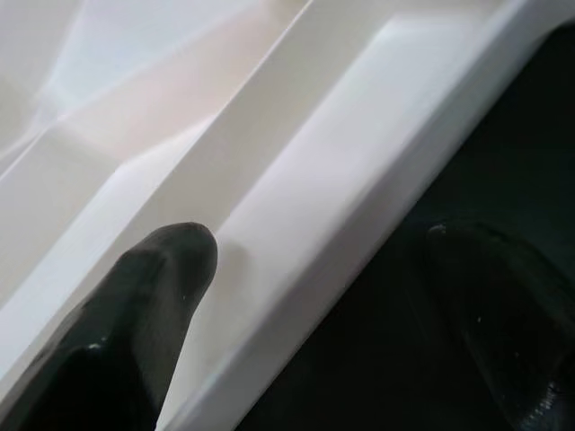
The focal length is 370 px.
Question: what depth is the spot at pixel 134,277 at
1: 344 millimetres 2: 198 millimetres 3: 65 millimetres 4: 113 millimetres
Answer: 3: 65 millimetres

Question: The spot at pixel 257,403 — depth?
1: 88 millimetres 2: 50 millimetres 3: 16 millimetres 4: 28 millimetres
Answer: 1: 88 millimetres

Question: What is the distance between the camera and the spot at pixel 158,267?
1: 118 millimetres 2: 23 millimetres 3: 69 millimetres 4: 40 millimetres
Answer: 3: 69 millimetres

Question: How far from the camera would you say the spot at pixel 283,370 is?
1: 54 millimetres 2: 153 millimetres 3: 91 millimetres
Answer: 3: 91 millimetres

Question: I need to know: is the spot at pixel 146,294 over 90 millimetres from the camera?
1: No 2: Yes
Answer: 1: No

